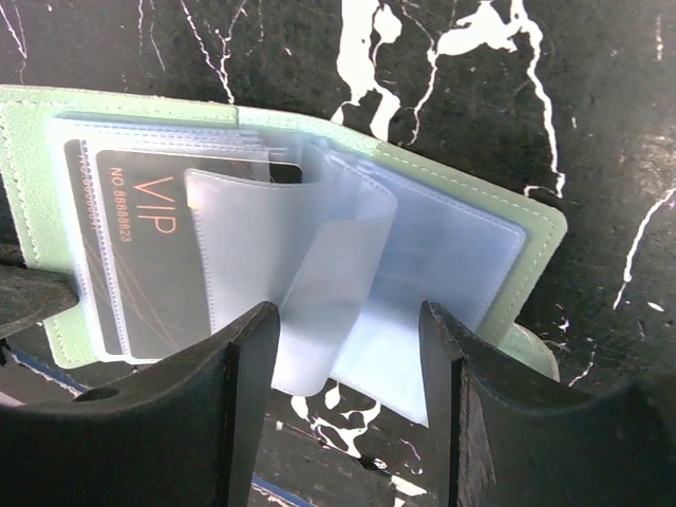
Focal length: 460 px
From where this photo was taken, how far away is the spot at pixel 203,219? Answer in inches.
Somewhere near 5.3 in.
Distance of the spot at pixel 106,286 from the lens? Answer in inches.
Its depth is about 5.8 in.
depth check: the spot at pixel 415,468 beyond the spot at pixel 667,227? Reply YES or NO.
YES
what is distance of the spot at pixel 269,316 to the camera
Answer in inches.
I'd say 5.4 in.
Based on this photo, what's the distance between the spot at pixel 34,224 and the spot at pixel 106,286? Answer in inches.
Around 1.1 in.
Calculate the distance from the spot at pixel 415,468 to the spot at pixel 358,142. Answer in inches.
I get 5.9 in.
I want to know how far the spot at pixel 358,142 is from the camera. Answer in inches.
The camera is 5.4 in from the spot at pixel 358,142.
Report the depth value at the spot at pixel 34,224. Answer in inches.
Maybe 5.2 in.
